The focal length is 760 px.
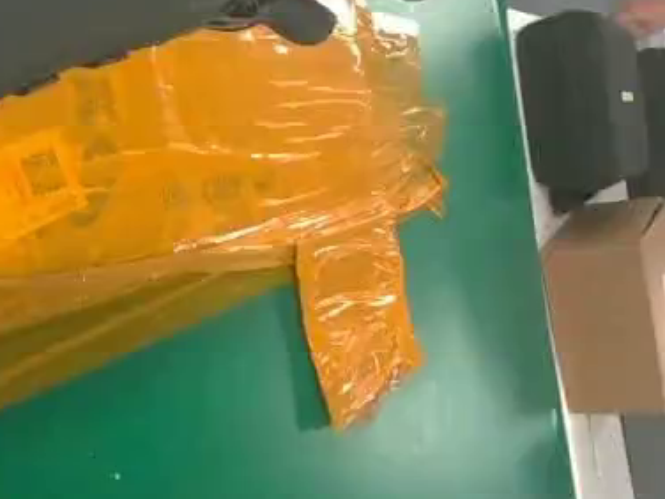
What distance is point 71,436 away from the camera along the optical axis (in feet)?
1.132

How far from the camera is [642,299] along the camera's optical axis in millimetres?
795

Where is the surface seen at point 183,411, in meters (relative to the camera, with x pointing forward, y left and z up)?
(0.395, 0.071, -0.078)

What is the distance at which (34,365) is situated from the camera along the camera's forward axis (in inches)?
13.11

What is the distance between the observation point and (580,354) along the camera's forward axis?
0.840 m

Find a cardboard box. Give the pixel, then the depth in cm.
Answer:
[621,308], 80.8 cm

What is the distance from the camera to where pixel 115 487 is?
360 mm

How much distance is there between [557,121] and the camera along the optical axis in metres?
0.848

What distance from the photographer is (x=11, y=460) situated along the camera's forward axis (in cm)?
32.4

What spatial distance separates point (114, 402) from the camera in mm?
363

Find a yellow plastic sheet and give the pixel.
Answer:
[170,165]
